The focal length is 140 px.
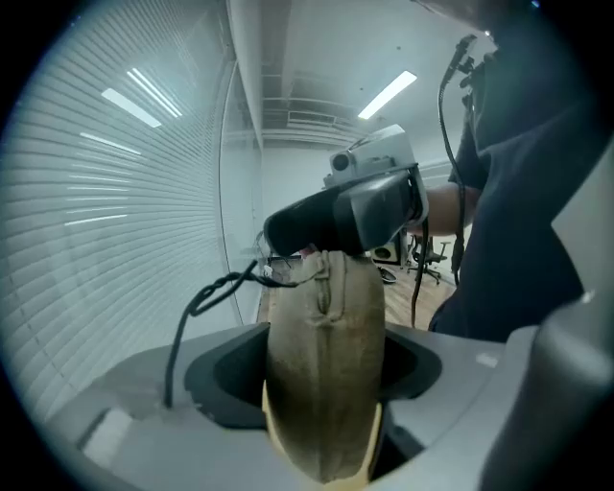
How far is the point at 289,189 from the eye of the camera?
322.3 centimetres

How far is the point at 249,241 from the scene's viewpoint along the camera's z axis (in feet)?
5.519

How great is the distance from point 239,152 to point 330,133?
94.11 inches

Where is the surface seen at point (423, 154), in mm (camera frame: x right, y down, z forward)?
(2404, -1980, 2313)

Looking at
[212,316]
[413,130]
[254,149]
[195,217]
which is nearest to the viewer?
[195,217]

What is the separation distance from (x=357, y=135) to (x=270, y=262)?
3.557 metres

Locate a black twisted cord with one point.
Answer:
(206,292)

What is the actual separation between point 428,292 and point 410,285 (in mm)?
343

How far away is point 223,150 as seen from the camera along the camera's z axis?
806 millimetres

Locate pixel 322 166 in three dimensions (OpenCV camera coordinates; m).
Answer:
(0.298, -2.016, 3.319)

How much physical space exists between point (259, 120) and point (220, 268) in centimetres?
272.2

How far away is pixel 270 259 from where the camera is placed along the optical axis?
10.647 feet

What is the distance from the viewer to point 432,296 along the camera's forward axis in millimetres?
1744

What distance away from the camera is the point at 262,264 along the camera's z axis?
243.1 cm

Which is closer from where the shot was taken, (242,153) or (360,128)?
(242,153)

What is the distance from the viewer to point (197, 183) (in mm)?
560

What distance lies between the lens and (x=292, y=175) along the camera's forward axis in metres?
3.166

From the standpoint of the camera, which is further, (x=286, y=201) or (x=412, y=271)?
(x=286, y=201)
